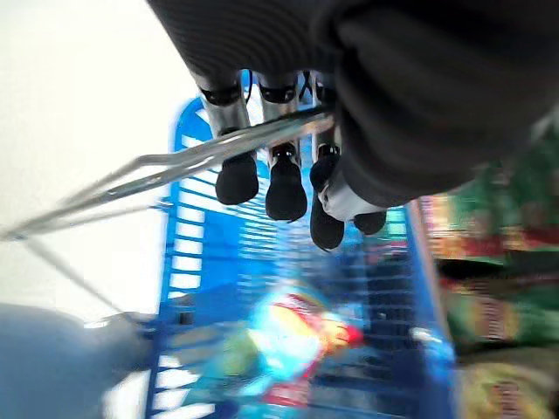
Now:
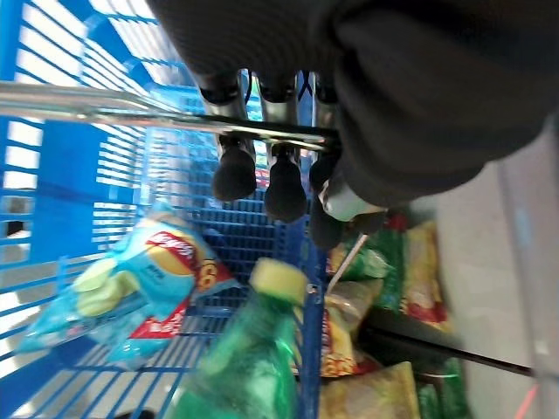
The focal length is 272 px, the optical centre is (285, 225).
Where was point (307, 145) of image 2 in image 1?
moved
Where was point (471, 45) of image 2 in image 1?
on the gripper
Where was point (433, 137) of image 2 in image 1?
on the gripper
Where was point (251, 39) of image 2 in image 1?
on the gripper
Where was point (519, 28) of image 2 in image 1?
on the gripper
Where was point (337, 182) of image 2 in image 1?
on the gripper
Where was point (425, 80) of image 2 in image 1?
on the gripper
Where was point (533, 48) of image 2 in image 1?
on the gripper
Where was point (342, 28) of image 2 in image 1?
on the gripper
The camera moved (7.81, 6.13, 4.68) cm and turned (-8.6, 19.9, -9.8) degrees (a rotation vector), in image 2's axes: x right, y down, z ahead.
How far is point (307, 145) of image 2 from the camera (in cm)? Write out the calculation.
Same point in image 1: it moved, so can't triangulate
Depth ≈ 12.4 cm
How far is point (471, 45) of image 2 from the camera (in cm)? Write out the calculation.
Same point in image 1: it moves with the camera, so can't triangulate
Depth ≈ 4.1 cm
